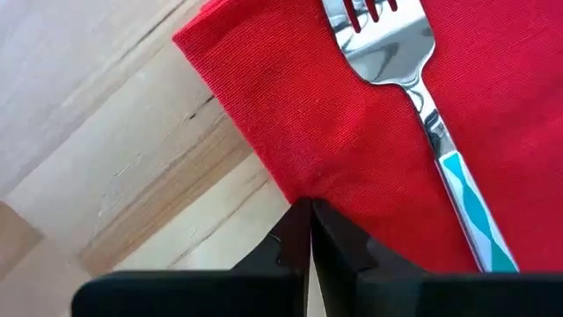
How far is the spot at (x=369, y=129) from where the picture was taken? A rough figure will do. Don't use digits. Ten centimetres
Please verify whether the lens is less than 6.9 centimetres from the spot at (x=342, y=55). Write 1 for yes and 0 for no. 0
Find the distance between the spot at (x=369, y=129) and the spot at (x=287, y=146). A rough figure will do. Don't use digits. Three centimetres
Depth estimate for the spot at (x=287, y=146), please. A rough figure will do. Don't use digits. Ten centimetres
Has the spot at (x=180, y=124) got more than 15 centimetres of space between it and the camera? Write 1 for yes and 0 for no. 0
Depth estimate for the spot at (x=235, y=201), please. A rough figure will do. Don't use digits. Ten centimetres
